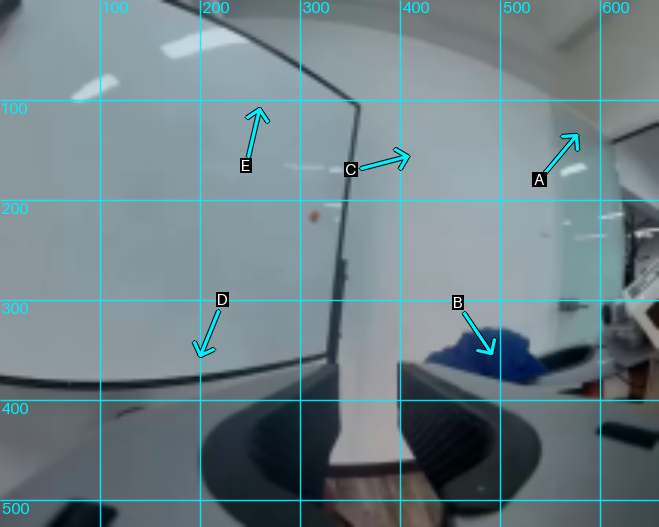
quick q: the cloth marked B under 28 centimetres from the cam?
Yes.

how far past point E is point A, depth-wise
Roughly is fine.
43 centimetres.

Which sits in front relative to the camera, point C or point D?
Point D.

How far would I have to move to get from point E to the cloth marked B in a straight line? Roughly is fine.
72 centimetres.

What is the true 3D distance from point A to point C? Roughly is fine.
146 centimetres.

